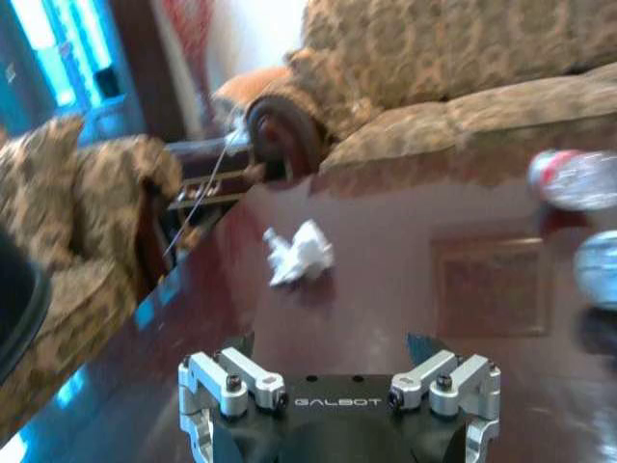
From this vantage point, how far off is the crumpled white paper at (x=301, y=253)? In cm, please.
The camera is 45.0cm from the crumpled white paper at (x=301, y=253).

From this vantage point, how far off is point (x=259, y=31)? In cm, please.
The camera is 203.4cm from point (x=259, y=31).

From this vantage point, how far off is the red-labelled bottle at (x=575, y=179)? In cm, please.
The camera is 42.2cm from the red-labelled bottle at (x=575, y=179).

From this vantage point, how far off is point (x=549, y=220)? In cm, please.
The camera is 45.0cm from point (x=549, y=220).

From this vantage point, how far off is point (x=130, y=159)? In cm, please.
The camera is 97.6cm from point (x=130, y=159).

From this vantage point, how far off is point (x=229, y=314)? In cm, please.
The camera is 44.7cm from point (x=229, y=314).

